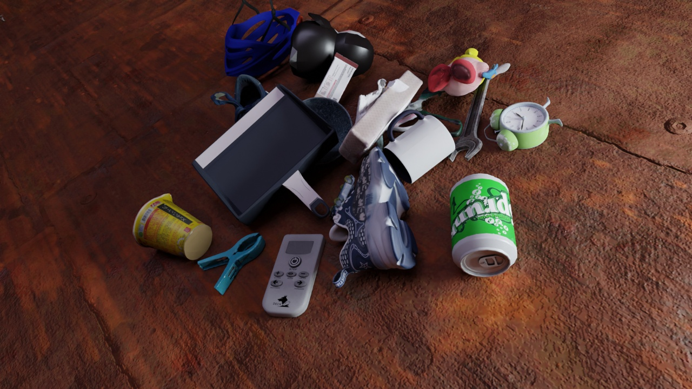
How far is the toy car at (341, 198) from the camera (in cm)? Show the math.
Opposite edges: (352, 175), (333, 216)
True size across the line of sight ≈ 7.9 cm
Size in pixels = √((352 − 333)² + (216 − 175)²) = 45 px
Focal length ≈ 500 px
Depth = focal length × true size / size in pixels = 500 × 7.9 / 45 = 87.8 cm
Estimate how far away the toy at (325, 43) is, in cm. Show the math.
Opposite edges: (290, 51), (374, 51)
True size across the line of sight ≈ 18.7 cm
Size in pixels = 374 − 290 = 84 px
Depth = focal length × true size / size in pixels = 500 × 18.7 / 84 = 111.3 cm
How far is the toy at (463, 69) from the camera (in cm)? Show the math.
Opposite edges: (428, 88), (509, 64)
True size across the line of sight ≈ 16.4 cm
Size in pixels = √((509 − 428)² + (88 − 64)²) = 84 px
Depth = focal length × true size / size in pixels = 500 × 16.4 / 84 = 97.6 cm
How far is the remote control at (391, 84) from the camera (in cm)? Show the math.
Opposite edges: (364, 95), (406, 85)
True size across the line of sight ≈ 9.1 cm
Size in pixels = √((406 − 364)² + (95 − 85)²) = 43 px
Depth = focal length × true size / size in pixels = 500 × 9.1 / 43 = 105.8 cm
